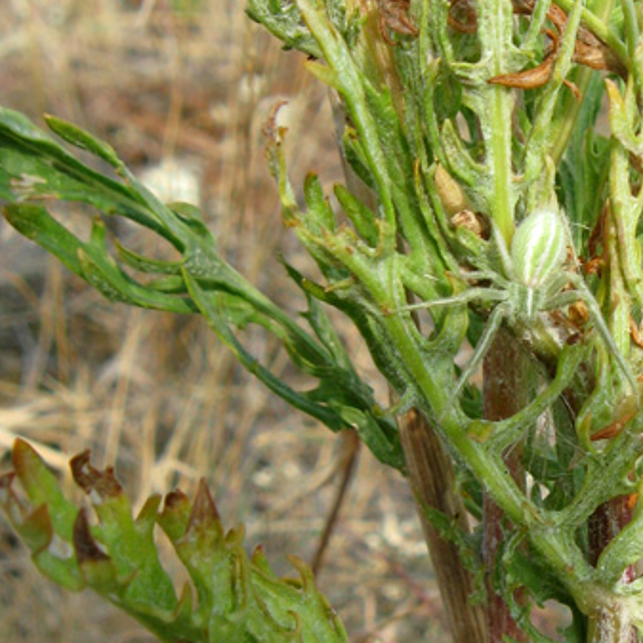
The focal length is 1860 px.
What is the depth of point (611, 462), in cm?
15.7
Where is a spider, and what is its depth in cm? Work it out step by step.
Pixel: (535, 287)
Endpoints: (407, 310), (588, 285)
Apparent size = √((588 - 407)² + (310 - 285)²) = 183 px
Physical size ≈ 1.5 cm
Distance = focal length × physical size / apparent size = 1860 × 1.5 / 183 = 15.2 cm
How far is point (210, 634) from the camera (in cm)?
14.4
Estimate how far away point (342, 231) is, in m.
0.151
